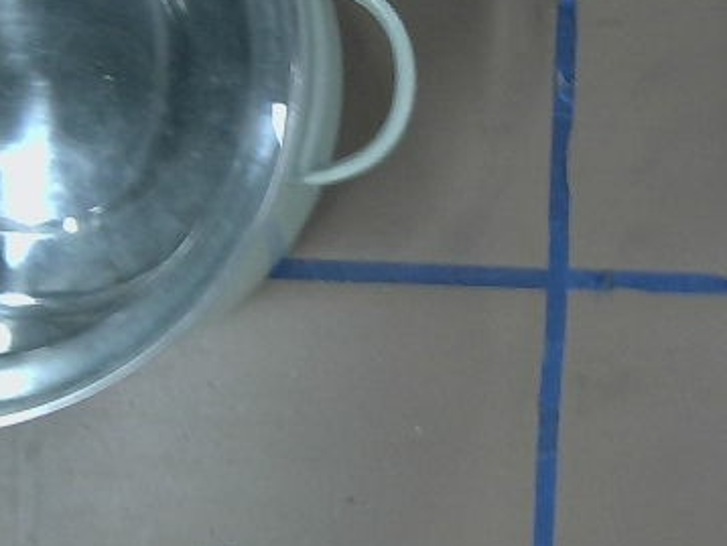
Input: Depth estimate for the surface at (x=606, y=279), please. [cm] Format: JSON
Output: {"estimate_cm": 43.6}
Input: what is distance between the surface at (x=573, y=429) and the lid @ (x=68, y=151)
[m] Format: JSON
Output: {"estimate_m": 0.258}
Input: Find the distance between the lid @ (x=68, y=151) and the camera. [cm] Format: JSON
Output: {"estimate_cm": 40.1}
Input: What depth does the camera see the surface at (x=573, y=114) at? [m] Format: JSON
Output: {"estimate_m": 0.427}
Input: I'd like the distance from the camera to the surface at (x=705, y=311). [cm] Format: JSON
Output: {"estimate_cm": 43.6}
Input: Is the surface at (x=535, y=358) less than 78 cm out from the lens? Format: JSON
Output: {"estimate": true}
